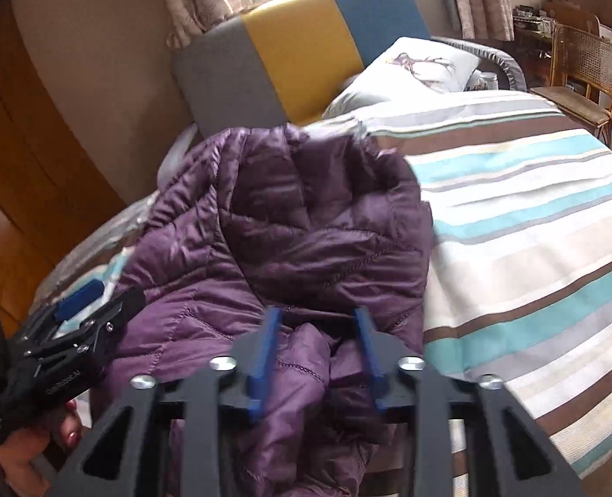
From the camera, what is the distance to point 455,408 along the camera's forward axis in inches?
2.44

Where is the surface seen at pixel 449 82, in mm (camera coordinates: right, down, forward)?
(402, -472, 575)

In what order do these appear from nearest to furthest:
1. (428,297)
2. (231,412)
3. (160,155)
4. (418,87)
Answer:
(231,412)
(428,297)
(418,87)
(160,155)

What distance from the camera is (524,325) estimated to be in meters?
0.124

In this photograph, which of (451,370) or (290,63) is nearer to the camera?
(451,370)

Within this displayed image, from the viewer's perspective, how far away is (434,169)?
257 millimetres

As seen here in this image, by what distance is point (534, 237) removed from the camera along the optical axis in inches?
6.33

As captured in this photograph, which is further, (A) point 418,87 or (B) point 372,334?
(A) point 418,87

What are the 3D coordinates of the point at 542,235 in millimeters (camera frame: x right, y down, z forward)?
(195, -11, 158)

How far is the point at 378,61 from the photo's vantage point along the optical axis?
0.674 m

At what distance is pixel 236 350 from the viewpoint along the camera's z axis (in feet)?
0.298

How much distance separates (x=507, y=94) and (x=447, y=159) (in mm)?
283

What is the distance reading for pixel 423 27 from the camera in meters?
0.801

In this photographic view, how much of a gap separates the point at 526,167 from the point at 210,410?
339 millimetres

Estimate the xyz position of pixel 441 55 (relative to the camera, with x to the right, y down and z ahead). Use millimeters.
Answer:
(416, -606, 599)

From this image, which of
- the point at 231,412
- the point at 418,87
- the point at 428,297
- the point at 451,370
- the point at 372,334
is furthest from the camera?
the point at 418,87

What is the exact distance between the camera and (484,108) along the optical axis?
1.024 ft

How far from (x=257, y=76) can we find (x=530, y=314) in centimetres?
113.4

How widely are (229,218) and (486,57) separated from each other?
1012mm

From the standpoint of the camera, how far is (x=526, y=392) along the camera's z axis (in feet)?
0.322

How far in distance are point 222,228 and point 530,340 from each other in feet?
0.704

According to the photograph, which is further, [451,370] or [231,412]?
[451,370]

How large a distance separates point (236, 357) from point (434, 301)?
128mm
